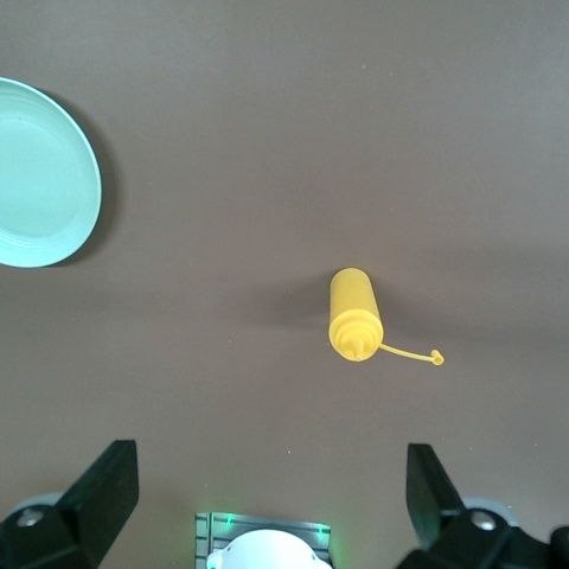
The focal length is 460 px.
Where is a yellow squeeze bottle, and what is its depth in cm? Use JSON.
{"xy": [357, 332], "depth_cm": 39.5}
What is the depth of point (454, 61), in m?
0.45
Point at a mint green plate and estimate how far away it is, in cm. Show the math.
Pixel: (12, 177)
Edge pixels: (12, 80), (12, 264)
Size in the image = 264 - 80 = 184 px
Physical size: about 19.9 cm
Distance = focal length * physical size / size in the image = 460 * 19.9 / 184 = 49.8 cm
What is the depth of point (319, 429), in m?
0.61
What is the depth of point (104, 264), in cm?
54.2
